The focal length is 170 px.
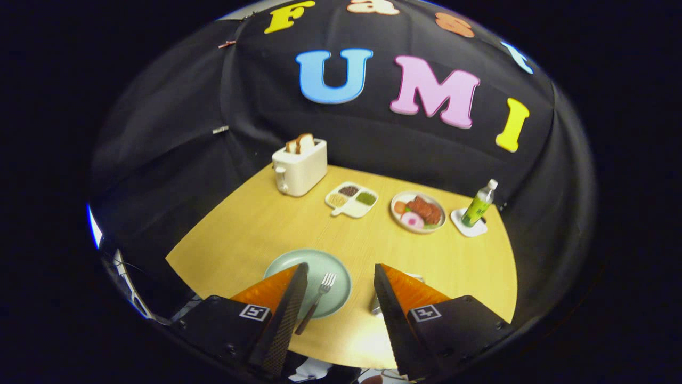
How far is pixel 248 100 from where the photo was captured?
2.269 feet

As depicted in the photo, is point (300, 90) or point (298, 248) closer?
point (298, 248)

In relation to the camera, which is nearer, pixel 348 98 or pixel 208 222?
pixel 208 222

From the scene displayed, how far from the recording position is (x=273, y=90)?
0.64 metres

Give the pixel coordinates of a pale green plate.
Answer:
(298, 261)

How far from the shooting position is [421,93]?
51.0 centimetres

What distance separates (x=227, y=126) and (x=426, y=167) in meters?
1.10

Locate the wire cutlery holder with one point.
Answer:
(375, 304)

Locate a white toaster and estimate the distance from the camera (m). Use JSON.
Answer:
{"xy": [299, 167], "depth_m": 0.553}

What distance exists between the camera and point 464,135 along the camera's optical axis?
0.56 metres

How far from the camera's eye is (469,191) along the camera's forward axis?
0.73m

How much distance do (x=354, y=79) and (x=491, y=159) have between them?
0.72m

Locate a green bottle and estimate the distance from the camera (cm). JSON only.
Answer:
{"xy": [479, 204], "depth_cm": 43.2}

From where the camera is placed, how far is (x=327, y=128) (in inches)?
28.82

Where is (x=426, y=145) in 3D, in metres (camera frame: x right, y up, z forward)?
(0.346, 0.261, 0.660)

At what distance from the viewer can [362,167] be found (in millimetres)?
825

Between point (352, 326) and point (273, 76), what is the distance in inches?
42.49

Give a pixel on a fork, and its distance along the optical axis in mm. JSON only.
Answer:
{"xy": [318, 298], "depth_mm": 317}

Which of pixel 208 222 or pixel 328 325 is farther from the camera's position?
pixel 208 222

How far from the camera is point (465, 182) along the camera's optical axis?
0.70 metres

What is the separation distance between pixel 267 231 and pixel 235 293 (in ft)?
0.79

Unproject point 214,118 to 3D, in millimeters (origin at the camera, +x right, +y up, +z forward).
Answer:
(-733, 521, 668)
